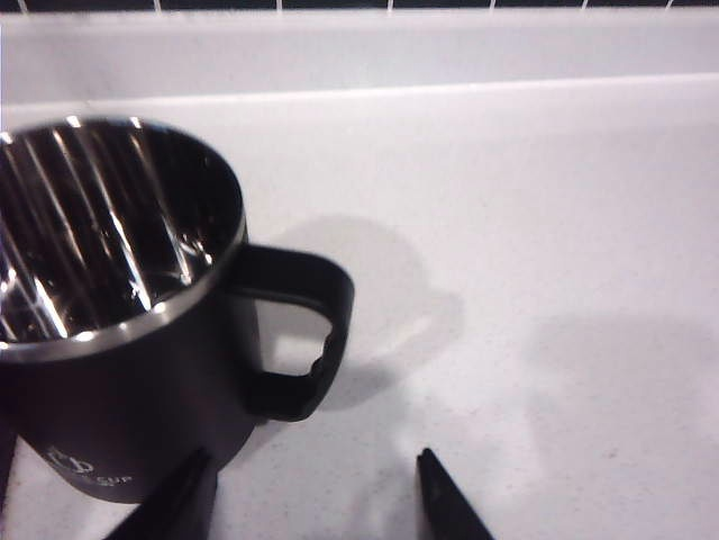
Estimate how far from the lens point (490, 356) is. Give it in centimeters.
about 24.1 centimeters
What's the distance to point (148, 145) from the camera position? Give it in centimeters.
about 16.1 centimeters
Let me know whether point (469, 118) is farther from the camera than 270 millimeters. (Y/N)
Y
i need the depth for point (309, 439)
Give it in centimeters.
about 20.8 centimeters
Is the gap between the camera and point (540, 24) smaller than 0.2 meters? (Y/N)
N
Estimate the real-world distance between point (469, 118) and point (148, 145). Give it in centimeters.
about 27.2 centimeters
